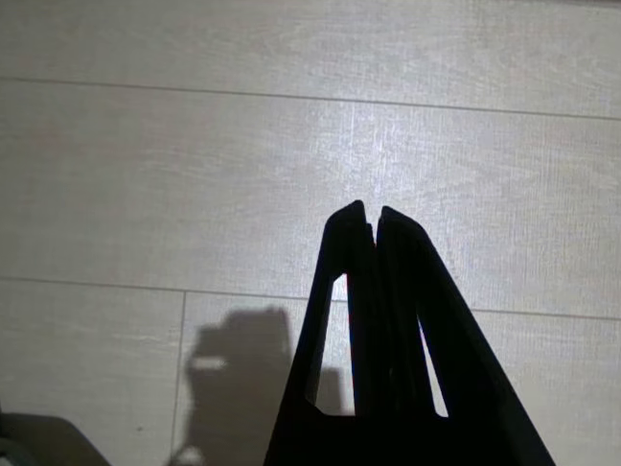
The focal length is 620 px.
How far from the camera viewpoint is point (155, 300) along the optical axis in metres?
0.60

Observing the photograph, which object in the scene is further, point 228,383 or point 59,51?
point 59,51

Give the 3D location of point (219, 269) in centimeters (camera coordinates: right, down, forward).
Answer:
(-8.7, 3.5, 60.2)

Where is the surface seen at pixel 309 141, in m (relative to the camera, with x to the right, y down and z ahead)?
(-0.001, -0.091, 0.615)

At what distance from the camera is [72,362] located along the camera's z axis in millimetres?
593

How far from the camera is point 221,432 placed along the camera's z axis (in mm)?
584

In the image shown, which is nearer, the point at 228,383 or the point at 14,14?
the point at 228,383

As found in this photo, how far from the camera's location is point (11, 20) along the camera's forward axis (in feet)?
2.08

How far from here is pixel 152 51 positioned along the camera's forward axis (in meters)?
0.63

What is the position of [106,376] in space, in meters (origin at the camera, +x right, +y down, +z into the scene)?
(-0.194, 0.136, 0.592)

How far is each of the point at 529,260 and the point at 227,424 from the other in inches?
13.04

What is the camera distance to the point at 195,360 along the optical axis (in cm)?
59.2

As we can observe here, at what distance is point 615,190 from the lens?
0.60m

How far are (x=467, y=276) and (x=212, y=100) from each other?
12.02 inches

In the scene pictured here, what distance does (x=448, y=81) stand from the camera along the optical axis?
61.9 cm

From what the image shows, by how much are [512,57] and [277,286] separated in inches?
12.93

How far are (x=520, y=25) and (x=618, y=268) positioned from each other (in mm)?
262

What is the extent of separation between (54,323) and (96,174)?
150 mm

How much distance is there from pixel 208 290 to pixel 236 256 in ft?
0.14

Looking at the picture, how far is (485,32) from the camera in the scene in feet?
2.04
